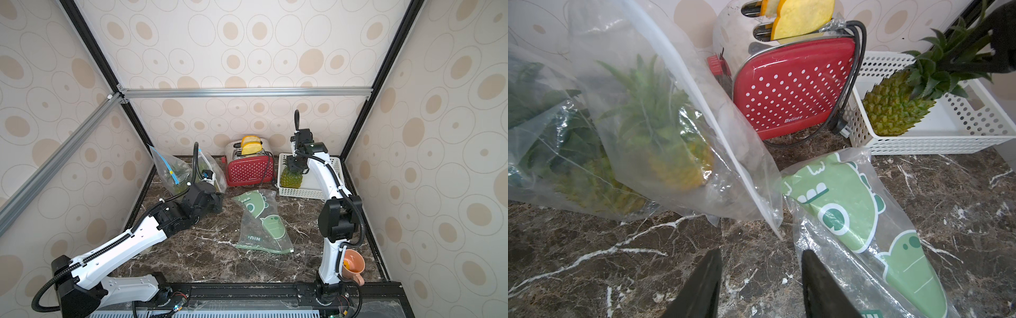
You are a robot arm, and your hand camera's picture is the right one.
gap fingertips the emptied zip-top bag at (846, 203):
20.2 centimeters.
